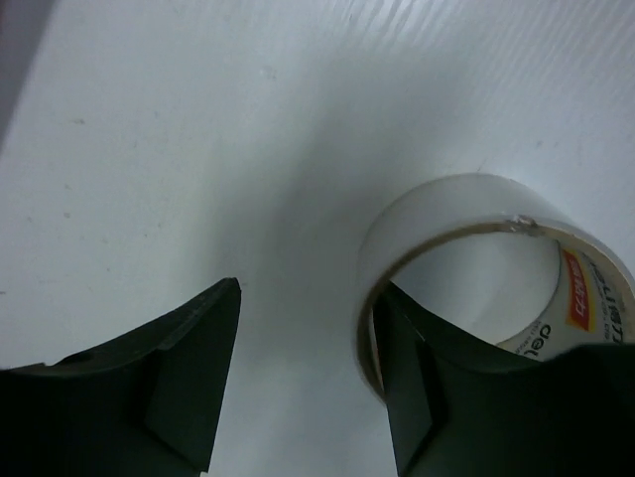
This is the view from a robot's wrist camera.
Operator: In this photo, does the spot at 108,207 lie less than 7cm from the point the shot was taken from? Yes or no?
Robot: no
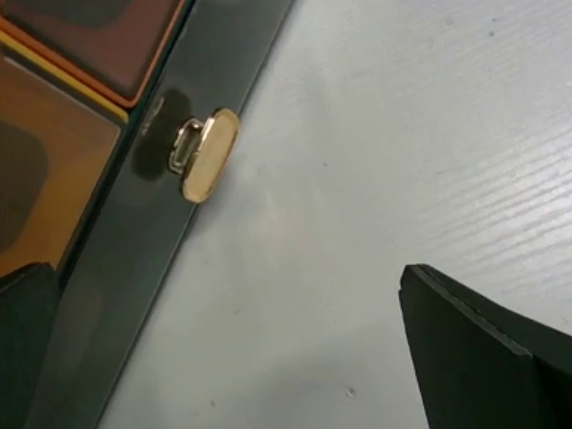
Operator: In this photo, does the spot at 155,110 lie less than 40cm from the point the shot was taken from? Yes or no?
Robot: yes
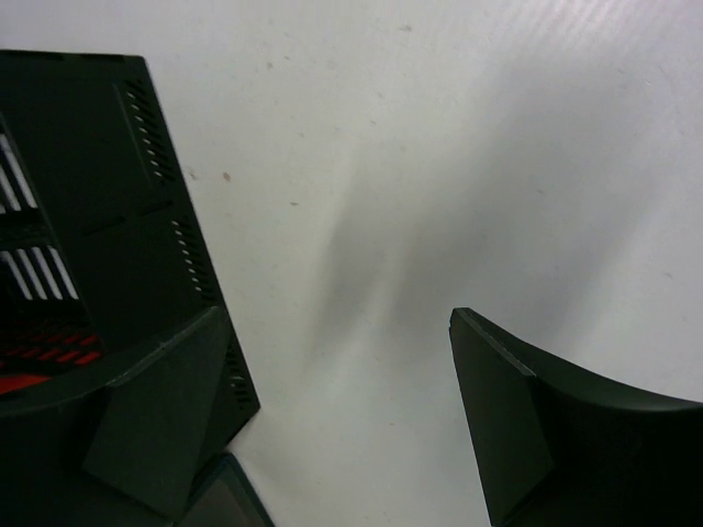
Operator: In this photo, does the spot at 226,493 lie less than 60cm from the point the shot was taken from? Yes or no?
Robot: yes
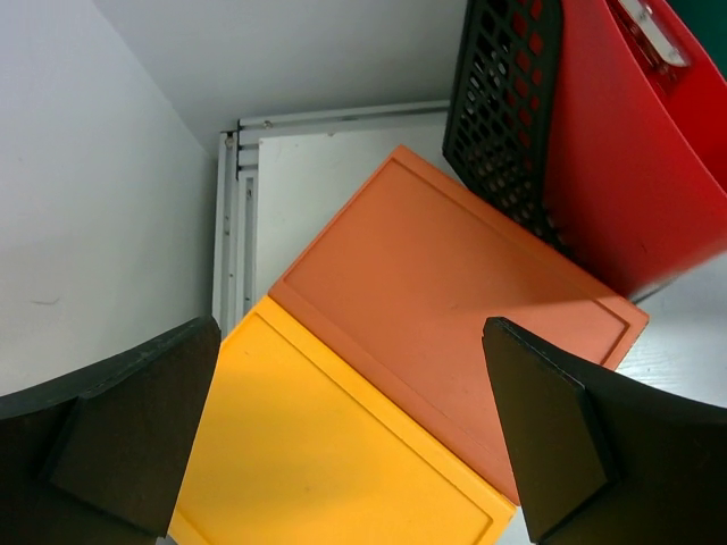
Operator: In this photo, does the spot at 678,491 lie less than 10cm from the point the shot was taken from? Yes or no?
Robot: yes
